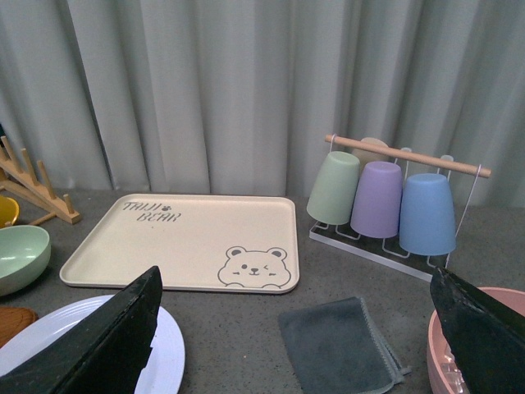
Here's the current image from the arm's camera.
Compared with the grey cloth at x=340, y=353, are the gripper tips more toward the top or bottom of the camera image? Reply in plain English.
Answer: The gripper tips are nearer the top of the camera image than the grey cloth at x=340, y=353.
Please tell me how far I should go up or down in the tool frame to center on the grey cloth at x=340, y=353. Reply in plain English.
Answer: It's 284 mm down.
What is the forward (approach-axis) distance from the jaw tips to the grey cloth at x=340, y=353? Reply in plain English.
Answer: 171 mm or so.
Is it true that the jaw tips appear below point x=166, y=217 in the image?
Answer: Yes.
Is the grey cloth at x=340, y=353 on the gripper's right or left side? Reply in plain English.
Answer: I'd say right.
